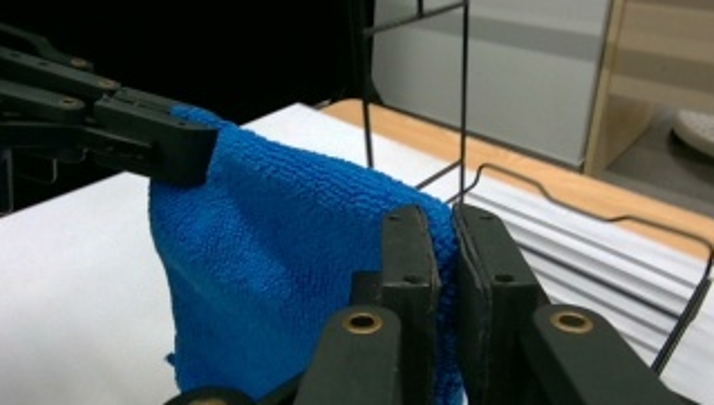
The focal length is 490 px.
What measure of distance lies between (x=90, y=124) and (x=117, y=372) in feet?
0.74

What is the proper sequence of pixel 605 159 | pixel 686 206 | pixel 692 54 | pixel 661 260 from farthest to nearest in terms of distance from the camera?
pixel 605 159, pixel 686 206, pixel 692 54, pixel 661 260

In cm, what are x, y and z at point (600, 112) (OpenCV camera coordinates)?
(73.2, -26.9, 141.0)

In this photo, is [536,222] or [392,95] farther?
[392,95]

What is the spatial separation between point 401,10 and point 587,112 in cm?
76.9

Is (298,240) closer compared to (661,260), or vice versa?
(298,240)

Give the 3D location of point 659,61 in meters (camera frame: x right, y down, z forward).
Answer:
(0.817, -0.382, 1.258)

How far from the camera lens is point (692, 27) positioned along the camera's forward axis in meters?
1.17

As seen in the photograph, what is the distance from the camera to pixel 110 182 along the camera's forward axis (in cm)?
56.7

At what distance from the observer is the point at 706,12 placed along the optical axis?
113.3 cm

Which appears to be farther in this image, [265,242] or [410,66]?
[410,66]

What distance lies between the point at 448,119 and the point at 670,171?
788 millimetres

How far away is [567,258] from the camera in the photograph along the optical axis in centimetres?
38.6

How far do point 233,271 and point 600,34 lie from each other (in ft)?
4.69

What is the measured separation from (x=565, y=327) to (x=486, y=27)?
1.65 meters

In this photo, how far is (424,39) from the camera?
174.6cm

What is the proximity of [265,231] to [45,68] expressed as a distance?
0.356 feet

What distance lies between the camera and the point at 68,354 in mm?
356

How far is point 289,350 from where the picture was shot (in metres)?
0.16

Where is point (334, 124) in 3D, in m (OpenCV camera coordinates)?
(-0.028, -0.103, 0.648)

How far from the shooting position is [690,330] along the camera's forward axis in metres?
0.31

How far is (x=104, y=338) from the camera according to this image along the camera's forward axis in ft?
1.20

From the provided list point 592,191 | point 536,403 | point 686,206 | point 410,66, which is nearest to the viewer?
point 536,403
